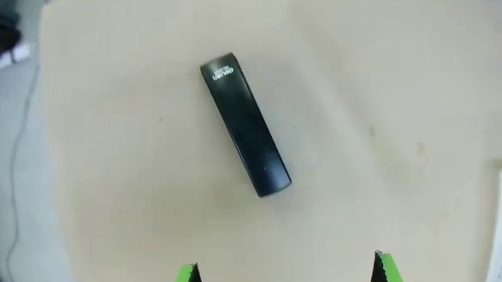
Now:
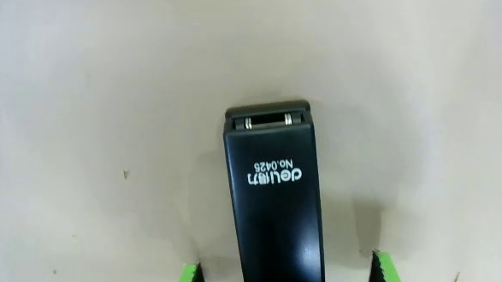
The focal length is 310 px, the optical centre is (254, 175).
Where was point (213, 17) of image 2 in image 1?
[149, 52]
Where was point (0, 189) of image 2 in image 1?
[60, 171]
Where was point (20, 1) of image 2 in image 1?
[52, 71]
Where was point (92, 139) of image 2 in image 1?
[109, 124]
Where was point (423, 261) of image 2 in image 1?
[318, 140]
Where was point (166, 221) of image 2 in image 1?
[155, 154]
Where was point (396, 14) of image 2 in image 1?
[234, 17]
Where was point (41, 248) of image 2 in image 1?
[89, 198]
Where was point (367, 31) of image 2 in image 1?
[221, 31]
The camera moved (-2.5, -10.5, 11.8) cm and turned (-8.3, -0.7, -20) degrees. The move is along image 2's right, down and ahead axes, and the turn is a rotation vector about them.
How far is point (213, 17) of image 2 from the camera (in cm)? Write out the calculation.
In image 1: (149, 52)
Lens distortion: too large to triangulate
Estimated depth ≈ 11.6 cm
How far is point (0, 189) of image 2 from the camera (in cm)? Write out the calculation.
In image 1: (60, 171)
Lens distortion: too large to triangulate
Estimated depth ≈ 12.1 cm
